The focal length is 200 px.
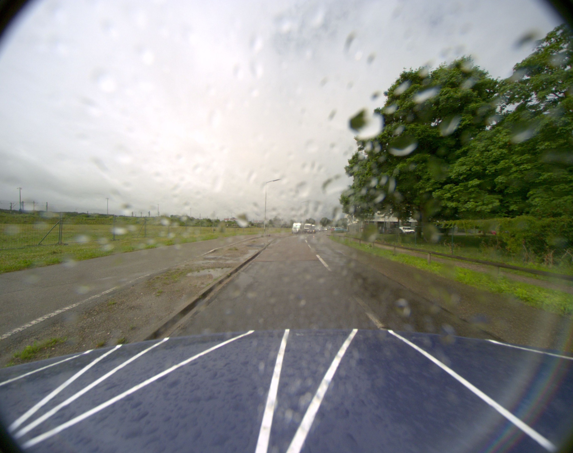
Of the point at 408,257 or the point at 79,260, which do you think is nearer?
the point at 79,260

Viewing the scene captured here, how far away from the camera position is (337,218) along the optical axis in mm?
32394

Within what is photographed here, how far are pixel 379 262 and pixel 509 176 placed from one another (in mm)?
8194

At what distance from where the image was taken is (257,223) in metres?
49.4

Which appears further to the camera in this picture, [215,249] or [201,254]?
[215,249]

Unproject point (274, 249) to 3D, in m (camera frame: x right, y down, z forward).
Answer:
(-1.04, 1.61, 15.82)

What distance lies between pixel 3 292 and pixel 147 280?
2612 mm

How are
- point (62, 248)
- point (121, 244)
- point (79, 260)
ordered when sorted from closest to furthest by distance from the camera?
1. point (79, 260)
2. point (62, 248)
3. point (121, 244)

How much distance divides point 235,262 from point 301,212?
48.6 metres

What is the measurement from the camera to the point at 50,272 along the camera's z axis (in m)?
6.05

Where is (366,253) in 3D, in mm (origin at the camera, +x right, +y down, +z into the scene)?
(4824, 1509, 12250)

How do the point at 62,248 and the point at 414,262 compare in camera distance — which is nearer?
the point at 414,262

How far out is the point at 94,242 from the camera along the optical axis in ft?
47.5

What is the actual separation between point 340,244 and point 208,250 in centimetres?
1199

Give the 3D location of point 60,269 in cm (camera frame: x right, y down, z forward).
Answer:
(-729, 131, 647)

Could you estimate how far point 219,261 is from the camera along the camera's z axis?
9.46 m

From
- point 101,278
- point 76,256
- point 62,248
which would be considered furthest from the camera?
point 62,248

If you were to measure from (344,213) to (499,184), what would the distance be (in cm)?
1436

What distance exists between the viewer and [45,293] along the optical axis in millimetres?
4482

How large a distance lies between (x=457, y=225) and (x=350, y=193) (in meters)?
12.8

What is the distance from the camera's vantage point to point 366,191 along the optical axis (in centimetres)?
2177

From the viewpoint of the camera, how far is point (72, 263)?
23.9 ft

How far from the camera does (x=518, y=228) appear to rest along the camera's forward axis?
7031 millimetres
